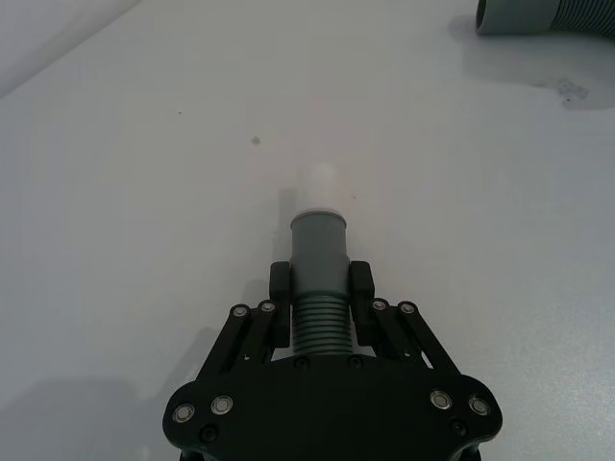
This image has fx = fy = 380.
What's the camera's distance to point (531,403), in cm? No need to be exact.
15 cm.

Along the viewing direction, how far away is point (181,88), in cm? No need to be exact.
24 cm.

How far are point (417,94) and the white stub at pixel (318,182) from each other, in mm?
98 mm.

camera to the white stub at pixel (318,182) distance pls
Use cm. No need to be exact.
19 cm.

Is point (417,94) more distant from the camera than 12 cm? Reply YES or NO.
YES.

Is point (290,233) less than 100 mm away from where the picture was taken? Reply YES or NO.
NO.

